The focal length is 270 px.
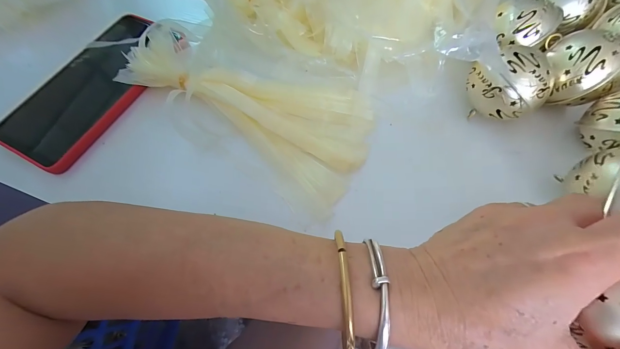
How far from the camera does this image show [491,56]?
0.196 metres

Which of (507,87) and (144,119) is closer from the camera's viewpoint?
(507,87)

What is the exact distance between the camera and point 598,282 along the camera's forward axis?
0.105 meters

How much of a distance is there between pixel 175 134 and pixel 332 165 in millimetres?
136

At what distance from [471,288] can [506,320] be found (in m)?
0.016

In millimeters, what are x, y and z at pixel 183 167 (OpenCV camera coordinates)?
(-106, -6, 231)

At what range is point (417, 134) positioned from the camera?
9.07 inches

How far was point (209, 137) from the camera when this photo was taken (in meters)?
0.233

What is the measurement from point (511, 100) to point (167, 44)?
0.294 metres

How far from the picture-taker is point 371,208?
207 millimetres

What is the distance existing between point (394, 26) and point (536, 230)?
0.595 feet

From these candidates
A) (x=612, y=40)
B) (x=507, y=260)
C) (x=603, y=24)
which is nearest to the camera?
(x=507, y=260)

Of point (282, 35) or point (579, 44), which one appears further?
point (282, 35)

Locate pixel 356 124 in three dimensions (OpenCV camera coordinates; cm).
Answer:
(3.9, -4.2, 23.0)

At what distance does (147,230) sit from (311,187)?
0.365ft

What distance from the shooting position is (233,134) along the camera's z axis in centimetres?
23.2

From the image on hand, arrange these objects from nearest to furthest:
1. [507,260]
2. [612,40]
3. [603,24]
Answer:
[507,260]
[612,40]
[603,24]

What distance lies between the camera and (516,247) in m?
0.119

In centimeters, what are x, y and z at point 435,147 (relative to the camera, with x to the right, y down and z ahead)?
(10.3, -2.3, 22.6)

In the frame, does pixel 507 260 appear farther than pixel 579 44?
No

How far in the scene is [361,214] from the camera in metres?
0.205

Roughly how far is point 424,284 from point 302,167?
121 mm

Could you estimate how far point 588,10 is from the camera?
228mm
